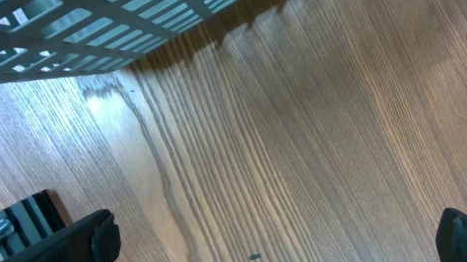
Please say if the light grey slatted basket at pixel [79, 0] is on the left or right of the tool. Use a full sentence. Measured against the claw, the light grey slatted basket at pixel [79, 0] lies left.
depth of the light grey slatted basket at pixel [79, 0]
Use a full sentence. From the viewpoint of this photo, the light grey slatted basket at pixel [79, 0] is 137mm away.
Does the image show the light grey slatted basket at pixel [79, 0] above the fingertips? Yes.
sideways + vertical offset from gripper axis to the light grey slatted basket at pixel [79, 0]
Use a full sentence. The alignment correction needed for the light grey slatted basket at pixel [79, 0] in the gripper's own frame is 86mm left and 56mm up.
